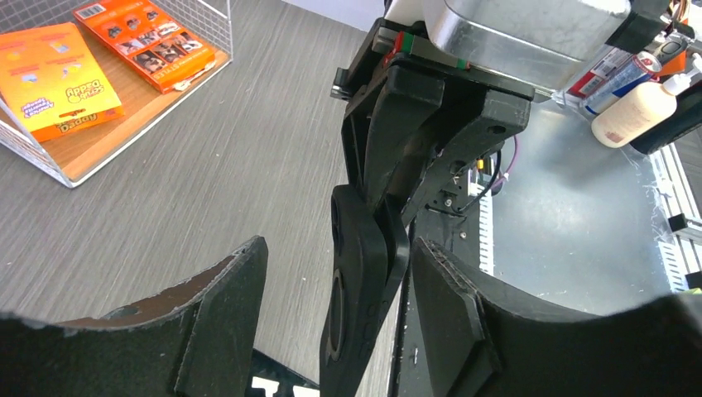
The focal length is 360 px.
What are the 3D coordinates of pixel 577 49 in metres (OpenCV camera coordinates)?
(0.056, -0.037, 0.087)

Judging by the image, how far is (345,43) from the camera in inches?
26.57

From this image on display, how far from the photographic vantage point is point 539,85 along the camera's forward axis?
0.097m

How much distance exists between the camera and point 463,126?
0.149 meters

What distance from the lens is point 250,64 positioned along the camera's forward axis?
591 millimetres

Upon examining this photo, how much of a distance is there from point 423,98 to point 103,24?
22.38 inches

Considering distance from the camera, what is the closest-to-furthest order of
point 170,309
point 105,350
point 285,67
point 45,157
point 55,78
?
point 105,350, point 170,309, point 45,157, point 55,78, point 285,67

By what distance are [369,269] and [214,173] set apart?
1.248ft

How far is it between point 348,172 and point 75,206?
0.382m

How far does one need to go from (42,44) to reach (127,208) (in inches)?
9.19

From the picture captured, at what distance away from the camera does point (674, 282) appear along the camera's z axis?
1.984ft

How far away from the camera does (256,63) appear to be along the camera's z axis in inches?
23.44

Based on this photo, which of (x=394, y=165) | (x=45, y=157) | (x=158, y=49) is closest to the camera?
(x=394, y=165)

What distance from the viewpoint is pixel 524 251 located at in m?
0.555

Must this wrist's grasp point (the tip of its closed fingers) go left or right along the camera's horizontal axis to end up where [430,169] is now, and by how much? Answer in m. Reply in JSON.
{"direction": "right", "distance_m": 0.043}

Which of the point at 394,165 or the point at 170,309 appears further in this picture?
the point at 394,165

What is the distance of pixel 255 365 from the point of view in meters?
0.388

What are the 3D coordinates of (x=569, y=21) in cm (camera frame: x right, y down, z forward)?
(5.1, -4.2, 8.3)

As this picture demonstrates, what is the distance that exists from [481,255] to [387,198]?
0.380m

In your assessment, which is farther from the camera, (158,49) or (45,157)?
(158,49)

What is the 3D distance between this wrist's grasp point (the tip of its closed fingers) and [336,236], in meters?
0.058

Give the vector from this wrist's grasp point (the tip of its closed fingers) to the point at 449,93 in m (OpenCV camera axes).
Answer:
(0.044, -0.063, 0.001)

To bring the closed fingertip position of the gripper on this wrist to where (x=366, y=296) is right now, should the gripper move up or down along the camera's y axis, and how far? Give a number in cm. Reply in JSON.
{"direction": "down", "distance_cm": 2.8}

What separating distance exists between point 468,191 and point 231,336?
528mm

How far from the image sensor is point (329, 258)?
1.551 ft

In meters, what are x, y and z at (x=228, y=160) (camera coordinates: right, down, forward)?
(-0.171, -0.055, 0.501)

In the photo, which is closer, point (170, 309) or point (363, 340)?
point (170, 309)
